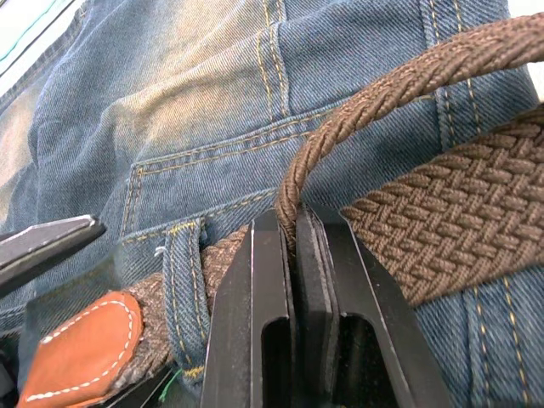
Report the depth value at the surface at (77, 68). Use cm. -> 24.1
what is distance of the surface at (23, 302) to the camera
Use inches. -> 7.1
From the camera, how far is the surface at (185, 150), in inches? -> 6.0
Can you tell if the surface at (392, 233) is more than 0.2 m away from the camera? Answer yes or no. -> No
